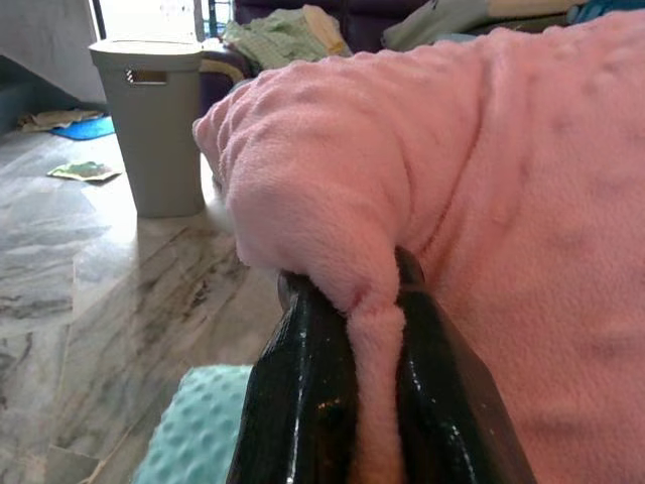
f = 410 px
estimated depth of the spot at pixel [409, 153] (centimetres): 9.9
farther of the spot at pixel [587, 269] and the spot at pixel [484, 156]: spot at pixel [484, 156]
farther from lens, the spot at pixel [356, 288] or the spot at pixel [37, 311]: spot at pixel [37, 311]
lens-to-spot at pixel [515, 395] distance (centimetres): 8.1
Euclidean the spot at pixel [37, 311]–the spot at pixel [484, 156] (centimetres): 118.6
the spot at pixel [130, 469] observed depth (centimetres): 71.1
